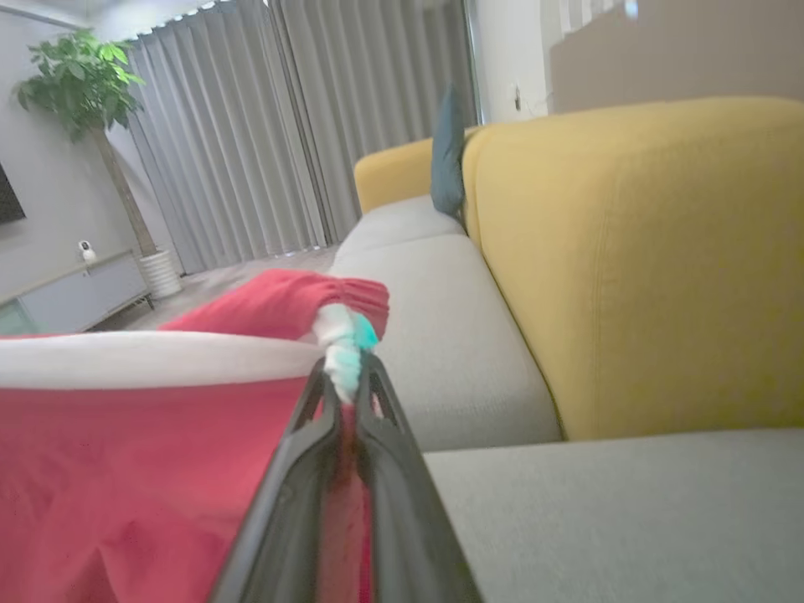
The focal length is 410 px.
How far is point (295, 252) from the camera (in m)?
3.972
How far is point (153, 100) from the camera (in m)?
3.620
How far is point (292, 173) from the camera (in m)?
3.707
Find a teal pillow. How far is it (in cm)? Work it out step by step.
Position in the image: (449, 135)
Edges: (447, 90), (447, 213)
Size in pixels = 213 - 90 = 123 px
Physical size ≈ 50.6 cm
Distance from the camera = focal length * physical size / size in pixels = 410 * 50.6 / 123 = 168.7 cm
